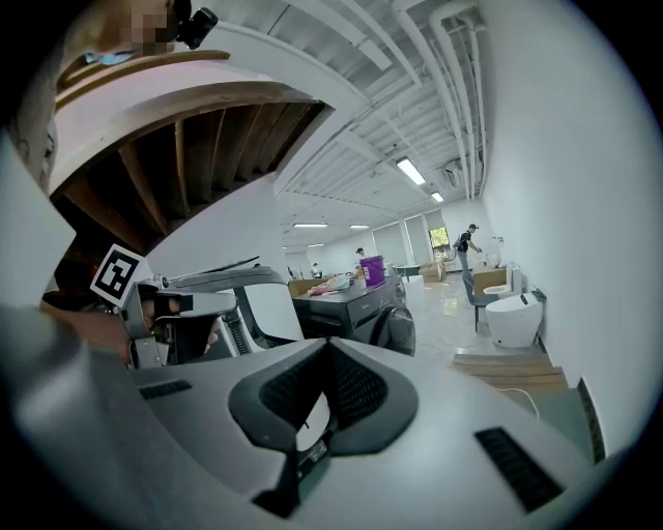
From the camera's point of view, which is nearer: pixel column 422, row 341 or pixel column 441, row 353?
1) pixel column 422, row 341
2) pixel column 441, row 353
2
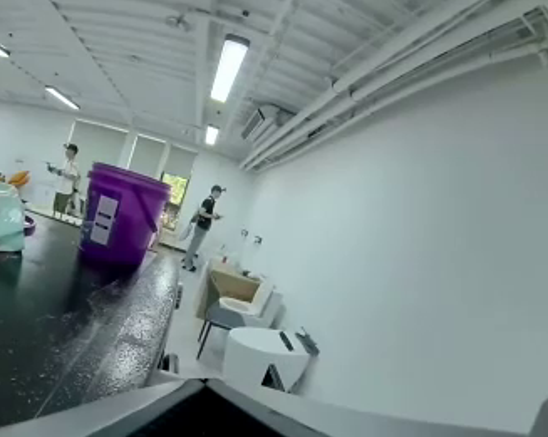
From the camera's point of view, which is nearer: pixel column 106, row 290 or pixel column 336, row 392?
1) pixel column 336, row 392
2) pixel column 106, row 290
2
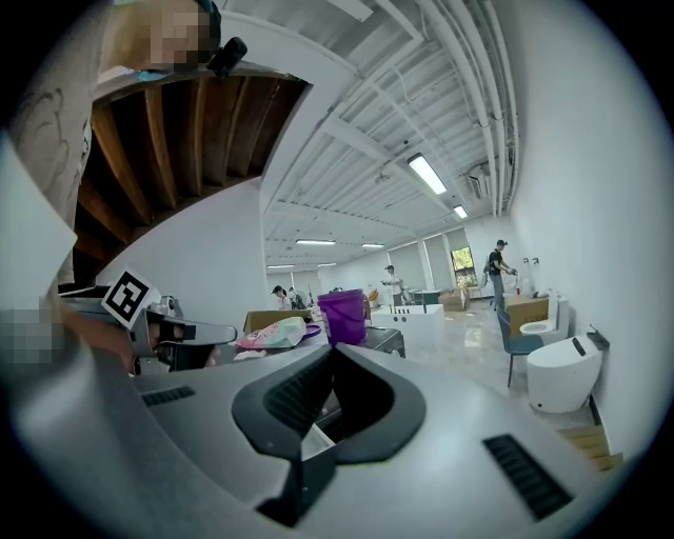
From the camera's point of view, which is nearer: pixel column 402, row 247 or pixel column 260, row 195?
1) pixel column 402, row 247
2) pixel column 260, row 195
2
